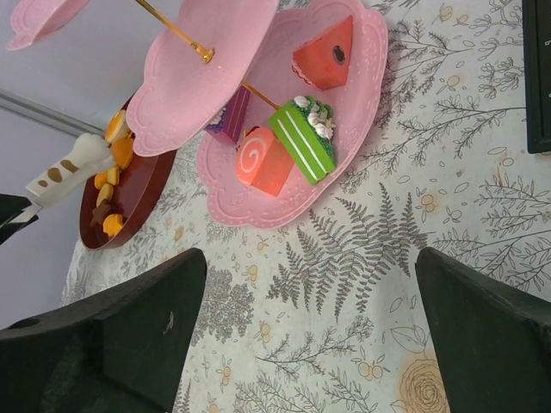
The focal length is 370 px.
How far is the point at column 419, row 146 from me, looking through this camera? Roughly 10.6 inches
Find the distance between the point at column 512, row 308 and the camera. Roughly 3.1 inches
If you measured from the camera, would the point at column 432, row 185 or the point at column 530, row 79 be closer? The point at column 530, row 79
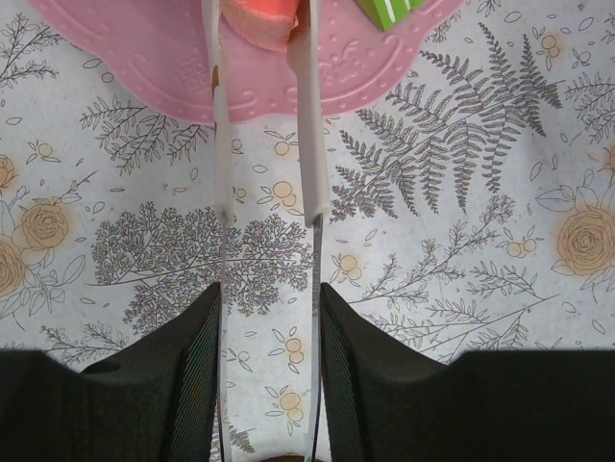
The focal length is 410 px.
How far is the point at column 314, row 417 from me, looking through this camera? Roughly 10.3 inches
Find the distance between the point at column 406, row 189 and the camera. Roughly 10.0 inches
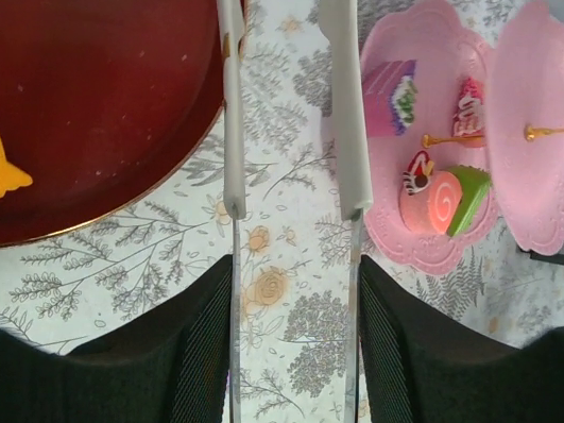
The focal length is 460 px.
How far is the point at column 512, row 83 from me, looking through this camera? Roughly 13.2 inches
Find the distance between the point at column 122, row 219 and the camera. Roughly 11.2 inches
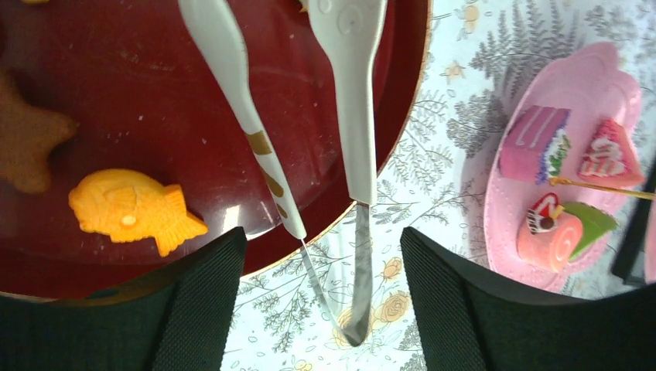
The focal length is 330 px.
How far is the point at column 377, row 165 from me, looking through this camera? Roughly 8.5 inches
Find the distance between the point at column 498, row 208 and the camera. Roughly 12.3 inches
